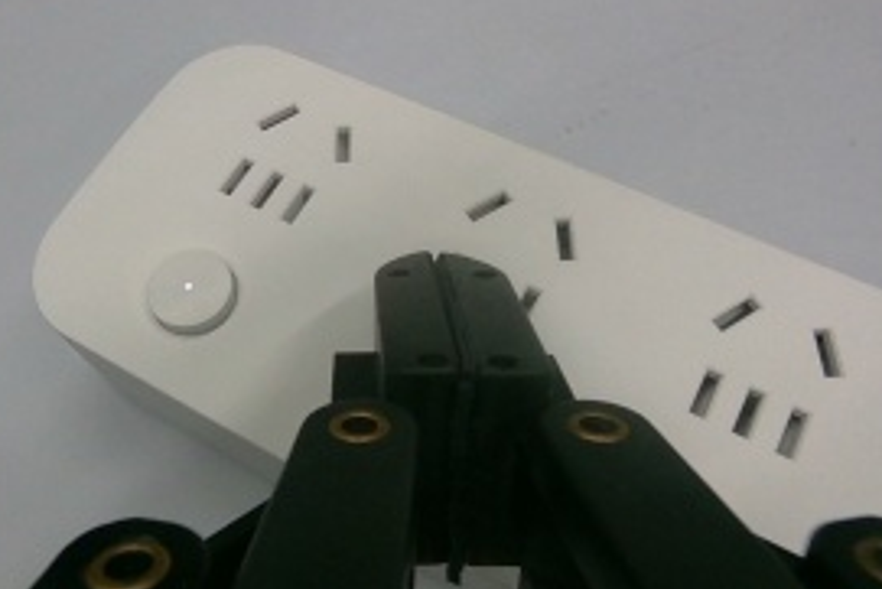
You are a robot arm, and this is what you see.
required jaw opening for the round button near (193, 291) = 1.5 cm
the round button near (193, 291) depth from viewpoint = 11.9 cm
